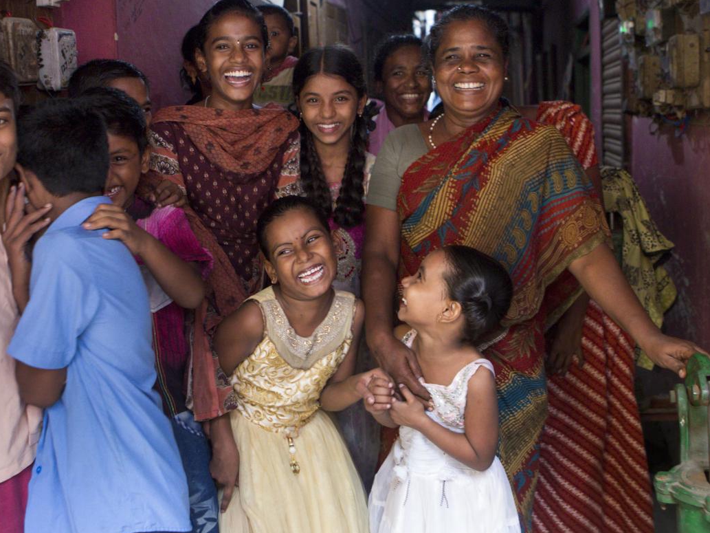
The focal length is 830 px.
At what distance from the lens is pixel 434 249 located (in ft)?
7.38

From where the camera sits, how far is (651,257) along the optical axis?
3.41m

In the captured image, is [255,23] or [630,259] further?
[630,259]

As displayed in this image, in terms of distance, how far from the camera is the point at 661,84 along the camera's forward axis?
4.51 meters

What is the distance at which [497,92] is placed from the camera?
2.35 meters

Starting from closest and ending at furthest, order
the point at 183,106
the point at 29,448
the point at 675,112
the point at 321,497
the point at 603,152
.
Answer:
the point at 29,448
the point at 321,497
the point at 183,106
the point at 675,112
the point at 603,152

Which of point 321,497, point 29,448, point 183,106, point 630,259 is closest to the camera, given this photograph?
point 29,448

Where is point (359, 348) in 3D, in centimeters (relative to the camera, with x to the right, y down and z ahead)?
(1, 26, 263)

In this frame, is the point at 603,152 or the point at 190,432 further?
the point at 603,152

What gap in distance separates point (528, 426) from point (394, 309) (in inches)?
20.6

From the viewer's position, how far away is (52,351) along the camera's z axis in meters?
1.63

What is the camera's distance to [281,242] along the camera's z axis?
7.28 ft

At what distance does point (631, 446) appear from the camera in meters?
3.03

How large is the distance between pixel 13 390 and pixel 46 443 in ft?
0.44

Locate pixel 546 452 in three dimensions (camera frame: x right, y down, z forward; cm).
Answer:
(69, 67, 301)

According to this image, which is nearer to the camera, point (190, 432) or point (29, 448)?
point (29, 448)

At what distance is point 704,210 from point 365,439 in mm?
2069

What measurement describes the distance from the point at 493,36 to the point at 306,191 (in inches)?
29.3

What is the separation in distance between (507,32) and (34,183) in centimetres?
138

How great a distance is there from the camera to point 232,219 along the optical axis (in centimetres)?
258

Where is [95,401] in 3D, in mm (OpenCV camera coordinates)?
(-541, 283, 1728)

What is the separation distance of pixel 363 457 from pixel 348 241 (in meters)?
0.73

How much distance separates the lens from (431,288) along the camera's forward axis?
2.03 meters
